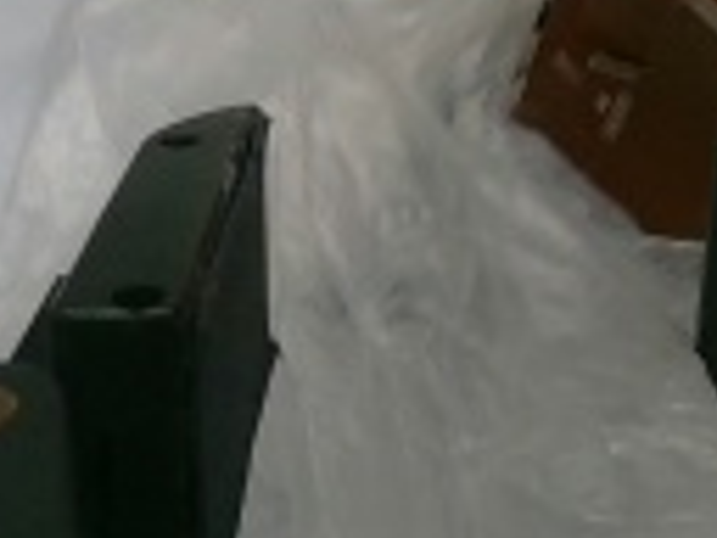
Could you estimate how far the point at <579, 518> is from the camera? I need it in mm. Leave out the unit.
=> 134
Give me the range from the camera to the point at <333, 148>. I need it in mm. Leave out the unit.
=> 164
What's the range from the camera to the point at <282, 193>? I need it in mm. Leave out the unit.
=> 161
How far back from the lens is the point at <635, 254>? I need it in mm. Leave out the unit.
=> 153
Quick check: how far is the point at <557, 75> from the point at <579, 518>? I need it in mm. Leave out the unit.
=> 52
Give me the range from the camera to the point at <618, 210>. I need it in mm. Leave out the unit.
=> 157
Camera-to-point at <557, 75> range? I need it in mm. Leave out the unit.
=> 147
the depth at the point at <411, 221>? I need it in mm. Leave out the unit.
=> 159
